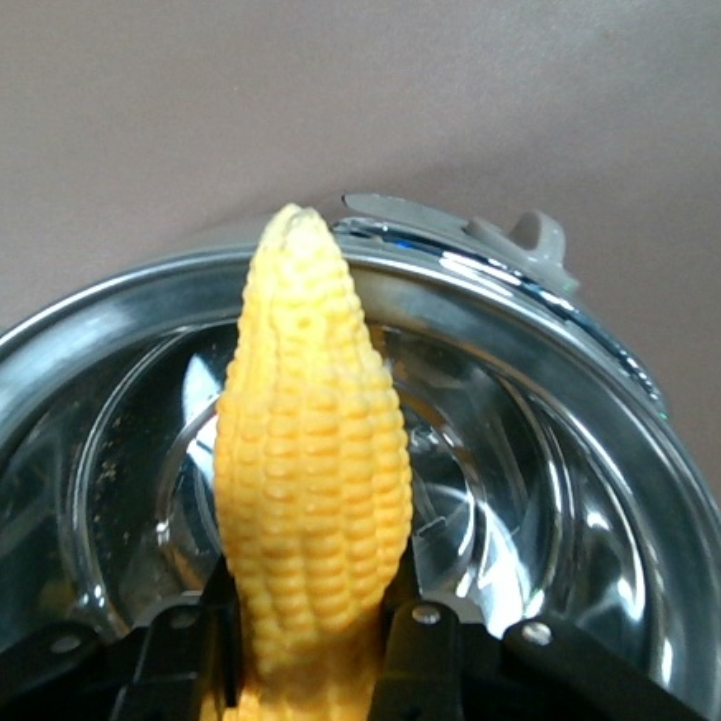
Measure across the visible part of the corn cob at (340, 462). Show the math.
Real span ≈ 4.0 cm
Edge pixels: (213, 462), (409, 462)
Span in the image = 409 - 213 = 196 px
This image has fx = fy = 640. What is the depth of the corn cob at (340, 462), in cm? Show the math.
Depth = focal length × real span / span in the image = 640 × 4.0 / 196 = 13.1 cm
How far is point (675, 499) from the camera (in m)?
0.158
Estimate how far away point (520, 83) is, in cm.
26.1
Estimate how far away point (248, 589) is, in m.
0.127
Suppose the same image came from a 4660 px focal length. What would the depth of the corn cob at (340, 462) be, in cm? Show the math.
Depth = focal length × real span / span in the image = 4660 × 4.0 / 196 = 95.1 cm
